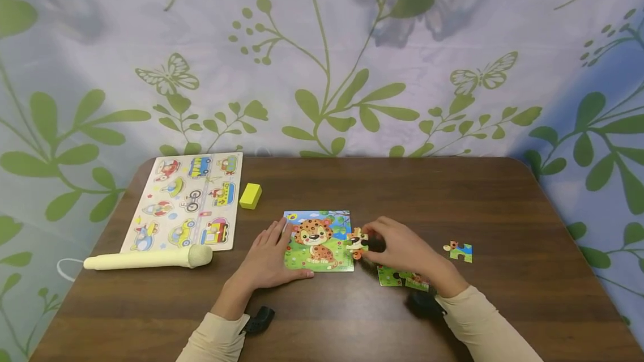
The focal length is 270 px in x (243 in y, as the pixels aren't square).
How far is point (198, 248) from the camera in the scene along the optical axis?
0.50 meters

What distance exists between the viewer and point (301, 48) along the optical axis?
47.4 centimetres

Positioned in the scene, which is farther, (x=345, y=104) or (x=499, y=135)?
(x=499, y=135)

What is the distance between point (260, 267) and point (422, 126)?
0.49 metres

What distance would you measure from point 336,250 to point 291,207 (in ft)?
0.52

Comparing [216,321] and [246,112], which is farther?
[246,112]

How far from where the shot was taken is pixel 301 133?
64.9 centimetres

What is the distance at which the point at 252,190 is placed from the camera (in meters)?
0.61

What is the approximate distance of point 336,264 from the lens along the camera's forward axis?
0.52 m

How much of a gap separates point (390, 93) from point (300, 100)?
0.19 metres

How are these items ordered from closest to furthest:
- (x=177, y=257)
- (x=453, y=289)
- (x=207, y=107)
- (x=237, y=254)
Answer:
(x=453, y=289), (x=177, y=257), (x=237, y=254), (x=207, y=107)

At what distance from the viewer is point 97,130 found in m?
0.58

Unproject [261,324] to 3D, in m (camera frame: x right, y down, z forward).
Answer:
(-0.100, 0.262, 0.430)

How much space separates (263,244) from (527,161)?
738mm

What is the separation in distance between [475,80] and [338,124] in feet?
0.95

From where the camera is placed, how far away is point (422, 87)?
1.767ft

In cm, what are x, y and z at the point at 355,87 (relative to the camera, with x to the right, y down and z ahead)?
(6.7, -20.8, 54.1)

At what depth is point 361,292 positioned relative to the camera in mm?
494

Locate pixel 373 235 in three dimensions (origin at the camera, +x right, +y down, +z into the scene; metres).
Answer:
(0.099, 0.117, 0.510)

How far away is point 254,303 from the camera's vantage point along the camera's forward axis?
47.1 centimetres

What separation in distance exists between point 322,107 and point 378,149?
0.22m

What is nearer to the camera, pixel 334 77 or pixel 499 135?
pixel 334 77

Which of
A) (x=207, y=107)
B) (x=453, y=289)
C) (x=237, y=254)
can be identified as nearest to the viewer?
(x=453, y=289)
